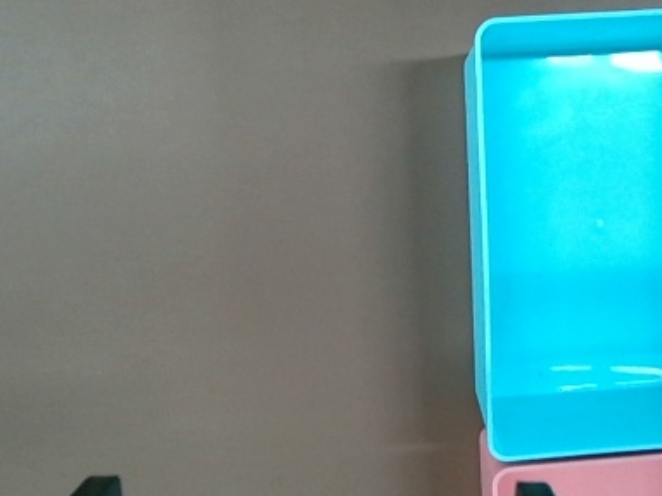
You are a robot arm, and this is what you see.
point-to-point distance the surface at (617,256)–the surface at (628,438)	16 cm
the surface at (628,438) distance from lens	50 cm
lens-to-surface at (322,223) distance	56 cm
depth of the surface at (192,85)	55 cm
